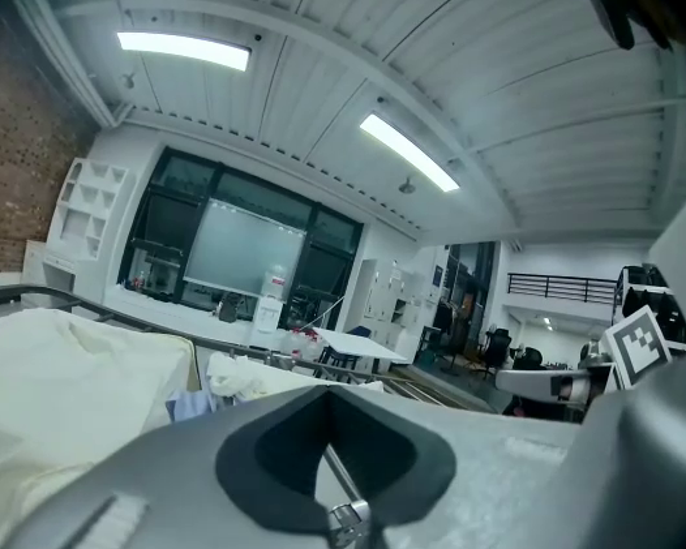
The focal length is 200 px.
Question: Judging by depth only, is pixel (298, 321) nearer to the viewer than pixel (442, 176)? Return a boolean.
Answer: false

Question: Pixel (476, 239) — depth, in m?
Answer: 2.80

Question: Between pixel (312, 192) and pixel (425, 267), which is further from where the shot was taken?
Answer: pixel (425, 267)

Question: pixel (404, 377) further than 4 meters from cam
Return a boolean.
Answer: false

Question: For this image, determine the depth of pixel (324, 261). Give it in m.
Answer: 3.33

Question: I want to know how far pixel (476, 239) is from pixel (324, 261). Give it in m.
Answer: 2.50

